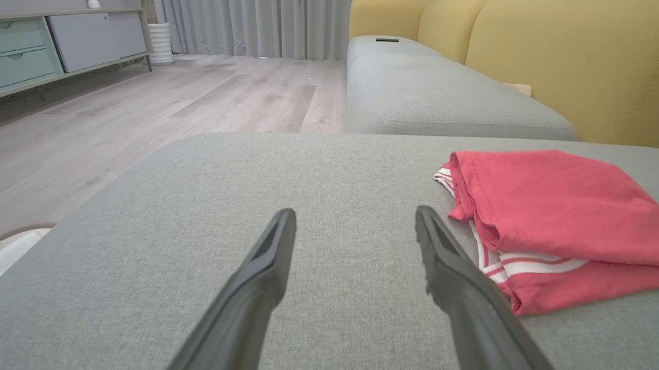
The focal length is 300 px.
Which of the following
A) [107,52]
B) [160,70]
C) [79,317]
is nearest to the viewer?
[79,317]

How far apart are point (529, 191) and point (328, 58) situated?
3800 millimetres

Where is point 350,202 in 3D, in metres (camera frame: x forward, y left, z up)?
(0.320, -0.023, -0.018)

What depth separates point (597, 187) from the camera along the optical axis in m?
0.271

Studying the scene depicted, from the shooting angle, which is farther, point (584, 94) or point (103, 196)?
point (584, 94)

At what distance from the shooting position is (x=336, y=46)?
3.666 meters

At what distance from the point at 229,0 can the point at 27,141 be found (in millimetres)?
2818

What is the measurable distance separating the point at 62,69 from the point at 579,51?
2.570m

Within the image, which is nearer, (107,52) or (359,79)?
(359,79)

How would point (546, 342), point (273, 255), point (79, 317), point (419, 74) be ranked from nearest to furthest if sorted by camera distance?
point (273, 255), point (546, 342), point (79, 317), point (419, 74)

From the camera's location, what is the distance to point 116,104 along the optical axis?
192.3 centimetres

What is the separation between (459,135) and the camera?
0.715 metres

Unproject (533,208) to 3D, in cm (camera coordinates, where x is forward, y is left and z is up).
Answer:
(25.6, -18.3, -2.1)

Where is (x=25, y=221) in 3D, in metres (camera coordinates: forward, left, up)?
(0.910, 0.887, -0.108)

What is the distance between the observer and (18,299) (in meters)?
0.237

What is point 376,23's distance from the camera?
2715mm

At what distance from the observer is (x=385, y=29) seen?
2719mm

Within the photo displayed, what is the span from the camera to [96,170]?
3.887ft

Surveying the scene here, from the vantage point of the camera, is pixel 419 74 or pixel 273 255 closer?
pixel 273 255

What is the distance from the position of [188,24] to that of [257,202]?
4.127m

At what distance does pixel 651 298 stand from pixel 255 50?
407.9 cm

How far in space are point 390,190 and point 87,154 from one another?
4.751ft

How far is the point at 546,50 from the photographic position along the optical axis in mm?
924
